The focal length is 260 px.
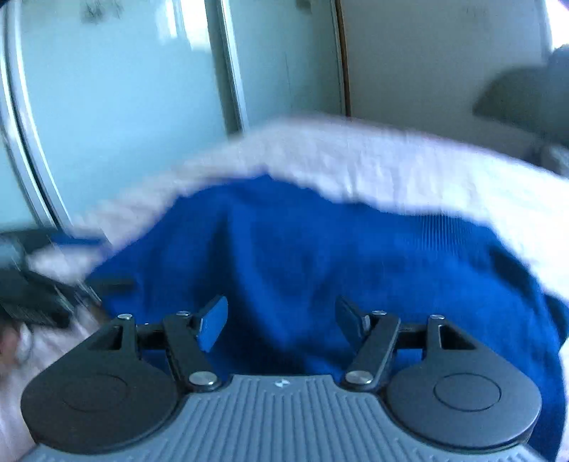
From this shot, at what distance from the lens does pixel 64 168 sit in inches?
21.67

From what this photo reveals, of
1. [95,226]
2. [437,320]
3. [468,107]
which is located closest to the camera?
[437,320]

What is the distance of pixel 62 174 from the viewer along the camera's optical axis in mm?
551

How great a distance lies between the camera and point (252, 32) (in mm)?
799

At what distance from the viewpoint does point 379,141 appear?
18.65 inches

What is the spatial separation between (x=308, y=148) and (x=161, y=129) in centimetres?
55.1

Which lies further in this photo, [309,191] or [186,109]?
[186,109]

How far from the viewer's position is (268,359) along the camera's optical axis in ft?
0.49

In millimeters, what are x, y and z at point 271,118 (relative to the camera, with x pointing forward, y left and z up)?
(1041, 40, 493)

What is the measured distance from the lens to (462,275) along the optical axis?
18.4 cm

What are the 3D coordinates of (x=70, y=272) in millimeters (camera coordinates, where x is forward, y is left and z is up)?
(246, 256, -44)

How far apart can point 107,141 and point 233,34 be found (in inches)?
22.17

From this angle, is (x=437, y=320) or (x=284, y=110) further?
(x=284, y=110)

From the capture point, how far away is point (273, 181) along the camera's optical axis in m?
0.35

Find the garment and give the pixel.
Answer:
(320,256)

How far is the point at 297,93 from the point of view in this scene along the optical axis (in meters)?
1.10

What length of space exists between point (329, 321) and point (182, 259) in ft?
0.46

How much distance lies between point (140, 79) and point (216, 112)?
31.7cm
